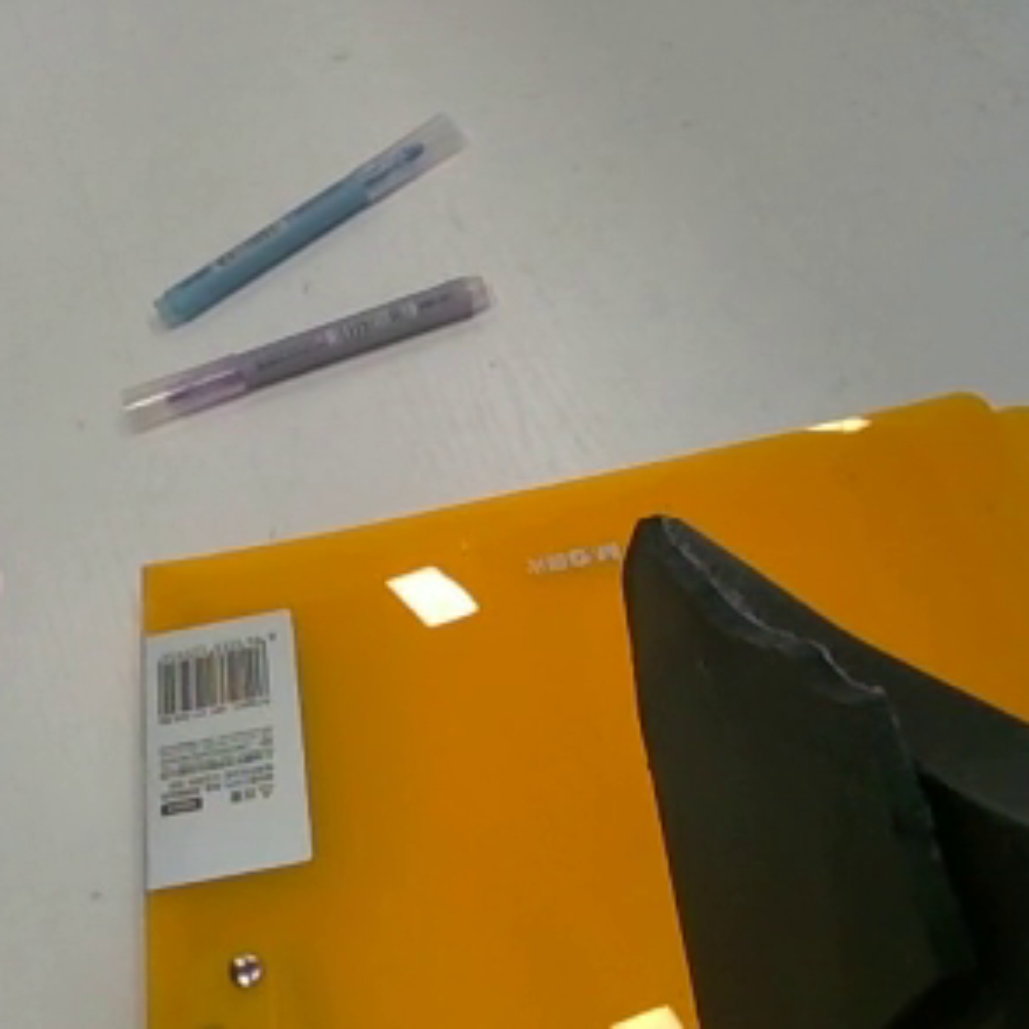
Q: Compare the depth of the white barcode label seen at (225,747) and the purple pen seen at (456,299); which is closer to the camera?
[a] the purple pen
[b] the white barcode label
A: b
Q: depth from camera for the blue pen seen at (435,141)
[a] 33.0 centimeters
[b] 23.1 centimeters
[c] 47.3 centimeters
[d] 16.1 centimeters
A: c
Q: How much does the white barcode label seen at (225,747) measure along its longest side?
[a] 6.6 centimeters
[b] 1.8 centimeters
[c] 3.4 centimeters
[d] 12.8 centimeters
A: a
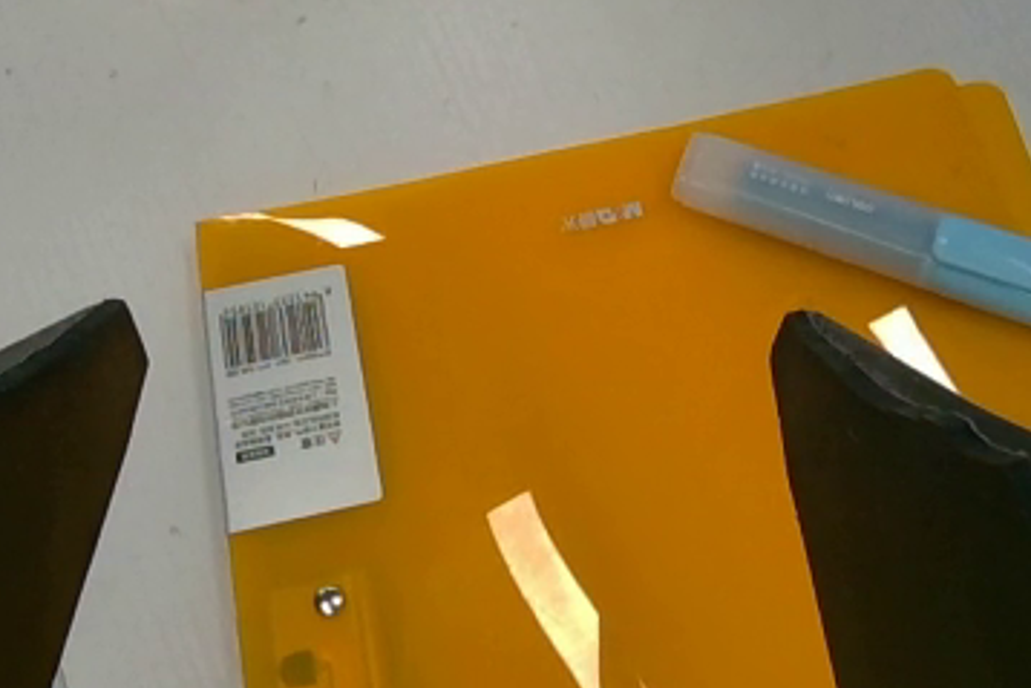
Q: depth from camera for the orange folder
[a] 28.6 centimeters
[b] 14.3 centimeters
[c] 57.1 centimeters
A: a
